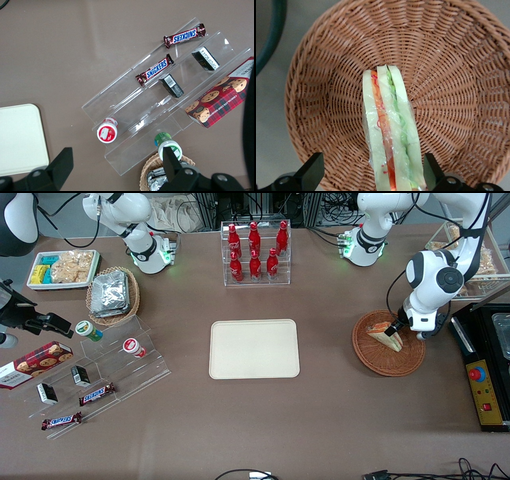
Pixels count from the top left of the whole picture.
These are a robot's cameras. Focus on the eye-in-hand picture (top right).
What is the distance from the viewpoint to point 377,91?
0.199 metres

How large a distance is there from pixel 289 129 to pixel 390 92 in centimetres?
13.9

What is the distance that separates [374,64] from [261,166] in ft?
0.864

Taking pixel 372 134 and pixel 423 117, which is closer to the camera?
pixel 372 134

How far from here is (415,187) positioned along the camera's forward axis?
0.461ft

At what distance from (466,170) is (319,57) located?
24.6 cm

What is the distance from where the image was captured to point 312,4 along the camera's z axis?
0.821ft

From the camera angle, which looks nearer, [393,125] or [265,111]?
[393,125]

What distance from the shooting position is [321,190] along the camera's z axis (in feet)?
0.947

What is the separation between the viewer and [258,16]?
10.20 inches

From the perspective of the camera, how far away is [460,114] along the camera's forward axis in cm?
23.3

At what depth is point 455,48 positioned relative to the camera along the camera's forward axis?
22.6 centimetres

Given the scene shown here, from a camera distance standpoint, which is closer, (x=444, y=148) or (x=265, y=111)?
(x=444, y=148)

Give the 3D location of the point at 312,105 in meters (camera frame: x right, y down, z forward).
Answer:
(-0.097, 0.014, 0.237)

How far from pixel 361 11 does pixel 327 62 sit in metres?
0.080

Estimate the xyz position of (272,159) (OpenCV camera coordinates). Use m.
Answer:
(-0.188, 0.109, 0.289)

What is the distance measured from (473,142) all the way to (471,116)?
0.124 ft

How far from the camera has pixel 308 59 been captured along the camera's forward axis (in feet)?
0.694

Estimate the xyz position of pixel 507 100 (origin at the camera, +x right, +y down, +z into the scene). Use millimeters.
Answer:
(148, 6, 197)

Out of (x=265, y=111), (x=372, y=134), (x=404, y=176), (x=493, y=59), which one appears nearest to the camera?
(x=404, y=176)

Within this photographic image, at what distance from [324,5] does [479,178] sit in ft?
1.031

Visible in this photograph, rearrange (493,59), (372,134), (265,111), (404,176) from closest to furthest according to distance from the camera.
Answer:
(404,176)
(372,134)
(493,59)
(265,111)

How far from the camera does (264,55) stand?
0.266 meters
